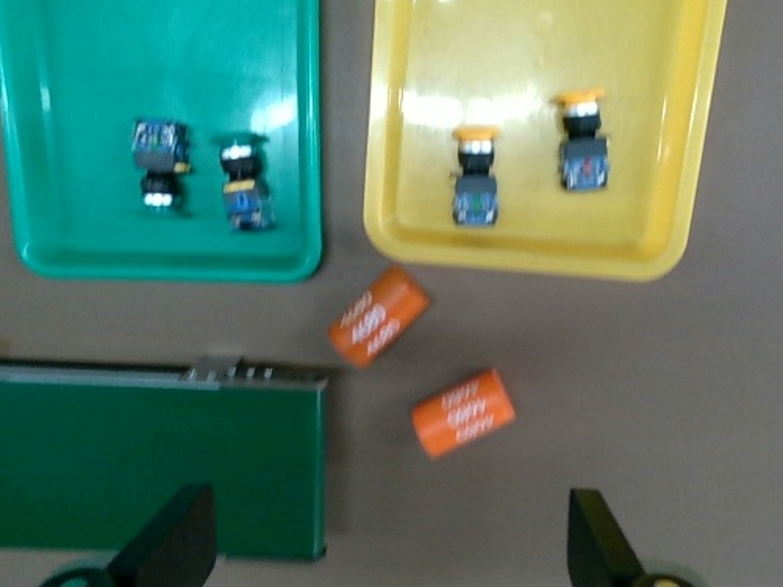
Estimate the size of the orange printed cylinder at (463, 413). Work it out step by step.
Actual span: about 8.3 cm
Edges: (417, 436), (505, 394)
Span in pixels = sqrt((505 - 417)^2 + (436 - 394)^2) = 98 px
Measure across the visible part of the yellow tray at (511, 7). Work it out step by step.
Actual span: about 26.6 cm
Edges: (373, 73), (710, 95)
Span in pixels = sqrt((710 - 373)^2 + (95 - 73)^2) = 338 px
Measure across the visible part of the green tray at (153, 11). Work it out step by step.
Actual span: about 24.9 cm
Edges: (1, 95), (318, 92)
Span in pixels = sqrt((318 - 1)^2 + (95 - 92)^2) = 317 px
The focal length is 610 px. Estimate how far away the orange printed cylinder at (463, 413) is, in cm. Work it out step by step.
Distance from the camera = focal length * actual span / span in pixels = 610 * 8.3 / 98 = 51.7 cm
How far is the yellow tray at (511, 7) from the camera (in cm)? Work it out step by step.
Distance from the camera = focal length * actual span / span in pixels = 610 * 26.6 / 338 = 48.0 cm
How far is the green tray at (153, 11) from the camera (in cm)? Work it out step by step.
Distance from the camera = focal length * actual span / span in pixels = 610 * 24.9 / 317 = 47.9 cm
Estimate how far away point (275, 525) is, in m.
0.497
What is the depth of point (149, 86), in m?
0.491
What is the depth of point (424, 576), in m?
0.579
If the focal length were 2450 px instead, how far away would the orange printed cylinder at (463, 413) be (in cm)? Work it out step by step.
Distance from the camera = focal length * actual span / span in pixels = 2450 * 8.3 / 98 = 207.5 cm
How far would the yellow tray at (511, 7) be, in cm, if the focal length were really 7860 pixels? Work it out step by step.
Distance from the camera = focal length * actual span / span in pixels = 7860 * 26.6 / 338 = 618.6 cm
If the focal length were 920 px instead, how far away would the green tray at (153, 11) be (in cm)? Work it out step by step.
Distance from the camera = focal length * actual span / span in pixels = 920 * 24.9 / 317 = 72.3 cm
